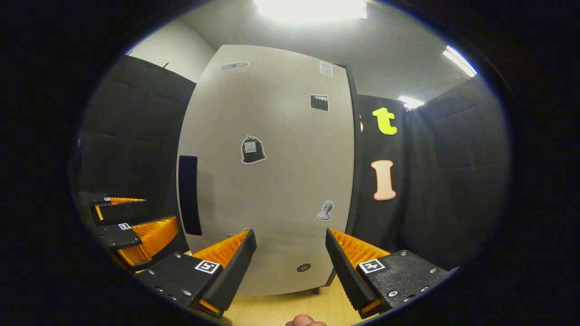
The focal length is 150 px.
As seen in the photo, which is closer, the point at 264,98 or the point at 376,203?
the point at 264,98

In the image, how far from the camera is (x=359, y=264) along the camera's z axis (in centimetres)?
6.7

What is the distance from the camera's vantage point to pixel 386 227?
0.75m

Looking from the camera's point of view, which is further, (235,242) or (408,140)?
(408,140)

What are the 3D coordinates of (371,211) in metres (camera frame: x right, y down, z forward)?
(0.517, 0.328, 0.783)

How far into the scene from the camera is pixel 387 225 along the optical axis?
2.450ft

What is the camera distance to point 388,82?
0.92 meters

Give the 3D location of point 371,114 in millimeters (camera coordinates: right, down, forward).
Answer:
(664, -487, 985)

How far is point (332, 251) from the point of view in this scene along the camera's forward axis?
0.372ft

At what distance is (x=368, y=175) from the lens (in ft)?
2.76

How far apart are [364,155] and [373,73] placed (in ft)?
3.25

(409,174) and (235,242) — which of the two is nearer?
(235,242)

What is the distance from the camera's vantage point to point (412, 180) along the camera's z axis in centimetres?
76.6

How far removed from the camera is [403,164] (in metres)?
0.83

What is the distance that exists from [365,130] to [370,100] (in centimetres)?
40.0

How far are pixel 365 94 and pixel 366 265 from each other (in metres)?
1.44

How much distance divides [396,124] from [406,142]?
19.5cm
